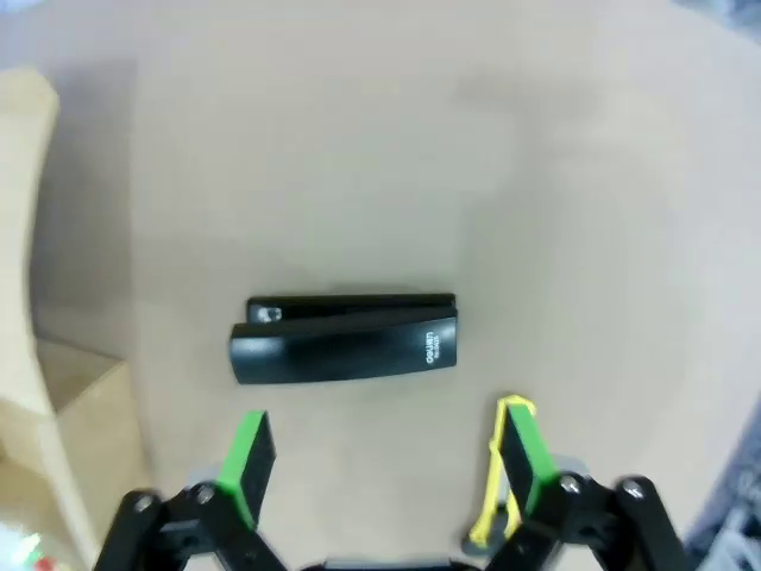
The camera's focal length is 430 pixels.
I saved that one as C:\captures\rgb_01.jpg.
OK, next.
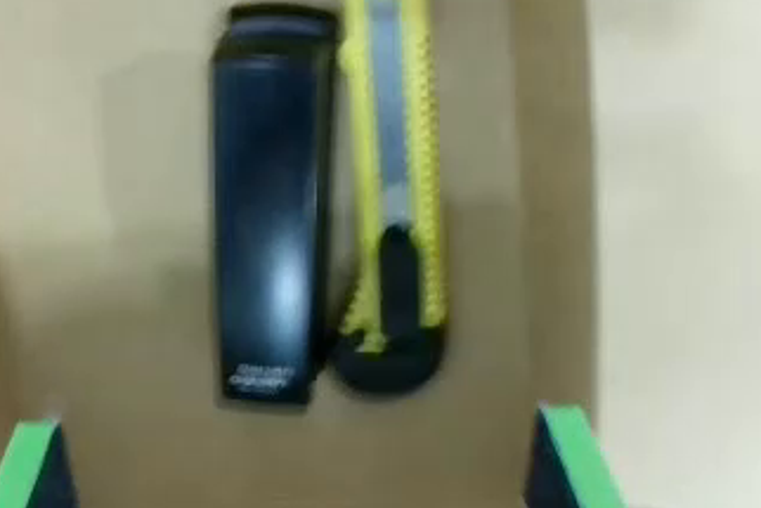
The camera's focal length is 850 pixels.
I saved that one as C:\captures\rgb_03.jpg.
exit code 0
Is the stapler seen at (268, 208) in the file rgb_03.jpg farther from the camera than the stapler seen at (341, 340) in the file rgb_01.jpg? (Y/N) Y
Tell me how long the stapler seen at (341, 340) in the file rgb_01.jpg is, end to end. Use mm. 110
